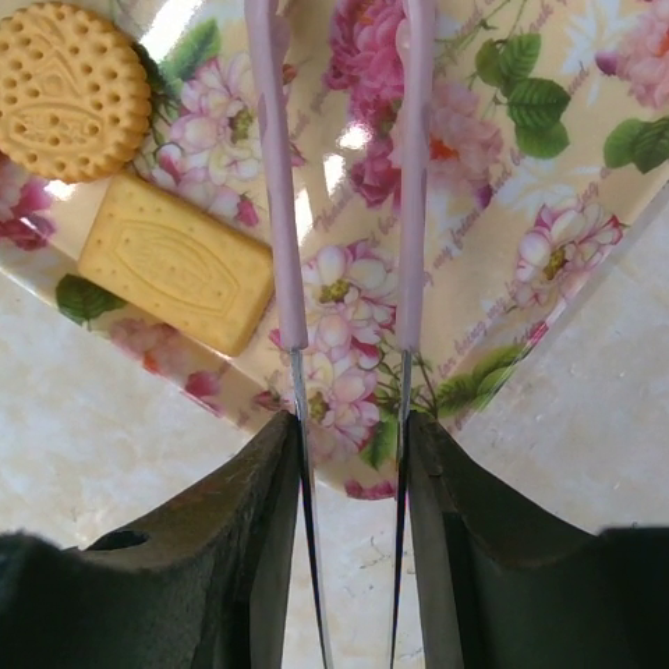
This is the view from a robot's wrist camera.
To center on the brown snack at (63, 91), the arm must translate left.
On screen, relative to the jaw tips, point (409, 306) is higher.
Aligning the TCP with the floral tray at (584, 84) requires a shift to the right.
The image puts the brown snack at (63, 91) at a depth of 16.6 cm.
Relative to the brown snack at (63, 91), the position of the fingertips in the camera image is lower.
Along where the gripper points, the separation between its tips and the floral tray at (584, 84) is 8.4 cm.
